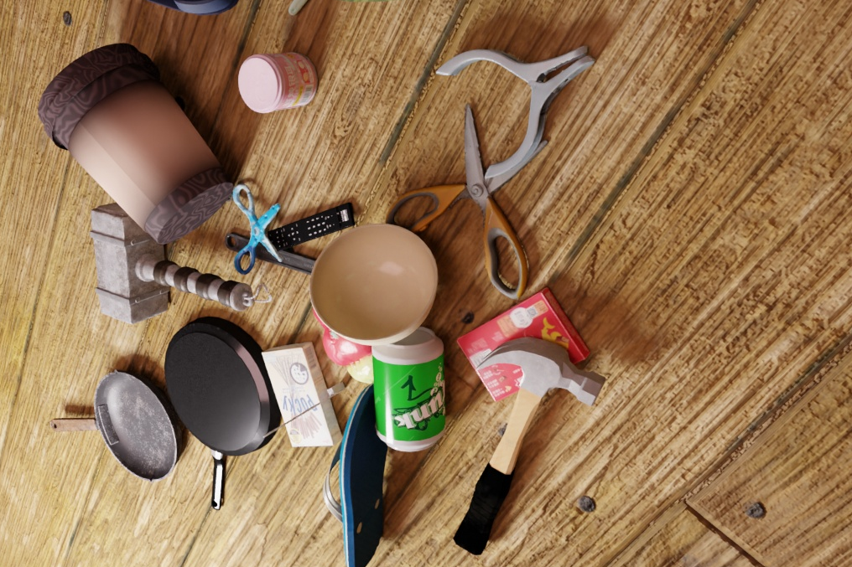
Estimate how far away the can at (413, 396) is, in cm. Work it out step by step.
Edges: (418, 327), (422, 450)
Real span across the line of sight ≈ 15.2 cm
Apparent span = √((422 - 418)² + (450 - 327)²) = 123 px
Focal length ≈ 770 px
Depth = focal length × real span / apparent span = 770 × 15.2 / 123 = 95.2 cm
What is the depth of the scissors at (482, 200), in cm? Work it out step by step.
Edges: (398, 199), (524, 293)
Real span across the line of sight ≈ 17.8 cm
Apparent span = √((524 - 398)² + (293 - 199)²) = 157 px
Depth = focal length × real span / apparent span = 770 × 17.8 / 157 = 87.3 cm
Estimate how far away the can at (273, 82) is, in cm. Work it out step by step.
Edges: (237, 82), (318, 82)
Real span across the line of sight ≈ 9.8 cm
Apparent span = 318 - 237 = 81 px
Depth = focal length × real span / apparent span = 770 × 9.8 / 81 = 93.2 cm
